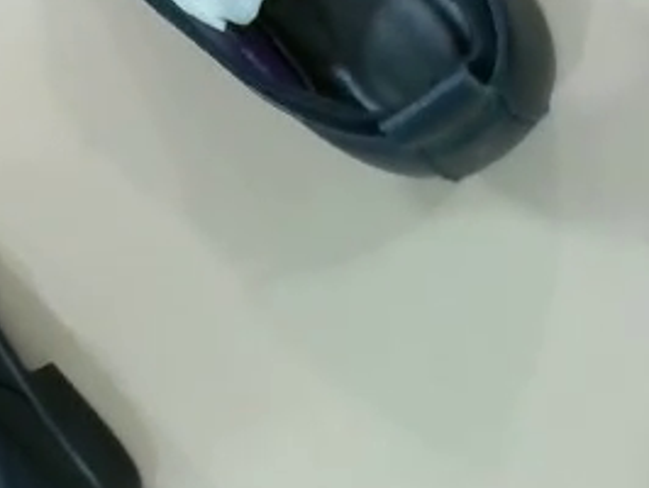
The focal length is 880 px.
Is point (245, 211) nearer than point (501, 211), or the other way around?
point (501, 211)

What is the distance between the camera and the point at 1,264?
1.160ft

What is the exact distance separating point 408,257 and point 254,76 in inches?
4.15

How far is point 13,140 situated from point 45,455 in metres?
0.123

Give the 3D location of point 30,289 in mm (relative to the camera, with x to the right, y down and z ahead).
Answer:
(-121, 18, 352)

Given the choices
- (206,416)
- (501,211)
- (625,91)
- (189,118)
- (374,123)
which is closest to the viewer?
(374,123)

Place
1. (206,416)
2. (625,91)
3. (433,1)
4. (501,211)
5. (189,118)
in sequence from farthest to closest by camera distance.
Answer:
(206,416) → (189,118) → (501,211) → (625,91) → (433,1)

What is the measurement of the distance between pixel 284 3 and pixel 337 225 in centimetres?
8.3

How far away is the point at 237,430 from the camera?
1.112 ft

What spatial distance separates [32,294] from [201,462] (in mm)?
98

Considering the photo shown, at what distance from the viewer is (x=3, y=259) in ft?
1.158

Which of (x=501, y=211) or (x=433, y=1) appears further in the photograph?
(x=501, y=211)

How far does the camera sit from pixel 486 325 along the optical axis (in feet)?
0.986

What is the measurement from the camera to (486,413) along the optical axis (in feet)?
1.010

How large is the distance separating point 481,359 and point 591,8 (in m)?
0.125

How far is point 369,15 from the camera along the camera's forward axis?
25.3cm

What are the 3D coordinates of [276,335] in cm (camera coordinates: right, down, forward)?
(-1.8, 3.3, 32.4)

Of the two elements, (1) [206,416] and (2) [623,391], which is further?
(1) [206,416]

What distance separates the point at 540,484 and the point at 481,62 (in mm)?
177

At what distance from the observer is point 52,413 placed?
332mm

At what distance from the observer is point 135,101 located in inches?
12.53

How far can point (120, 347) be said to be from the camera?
34.5 cm

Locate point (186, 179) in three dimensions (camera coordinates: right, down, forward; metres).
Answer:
(-0.050, -0.024, 0.320)
